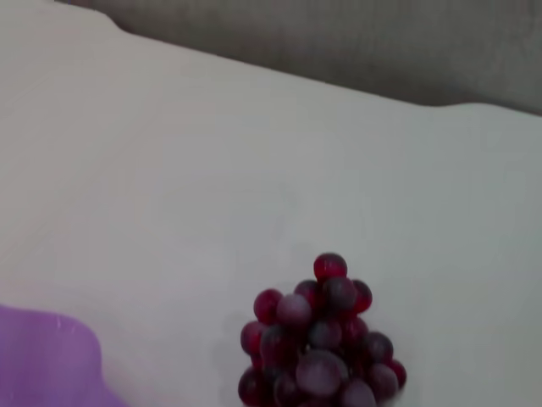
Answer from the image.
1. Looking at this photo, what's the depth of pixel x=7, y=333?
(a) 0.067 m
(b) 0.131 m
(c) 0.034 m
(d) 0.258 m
(d) 0.258 m
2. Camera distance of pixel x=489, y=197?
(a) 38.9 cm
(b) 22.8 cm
(a) 38.9 cm
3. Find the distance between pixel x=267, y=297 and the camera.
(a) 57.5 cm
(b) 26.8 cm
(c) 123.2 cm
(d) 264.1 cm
(b) 26.8 cm
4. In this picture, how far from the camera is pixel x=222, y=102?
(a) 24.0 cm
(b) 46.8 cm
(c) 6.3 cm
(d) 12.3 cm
(b) 46.8 cm
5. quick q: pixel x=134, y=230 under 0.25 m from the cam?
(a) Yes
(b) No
(b) No
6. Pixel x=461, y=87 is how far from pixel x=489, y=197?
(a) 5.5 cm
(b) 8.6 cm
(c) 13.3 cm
(c) 13.3 cm
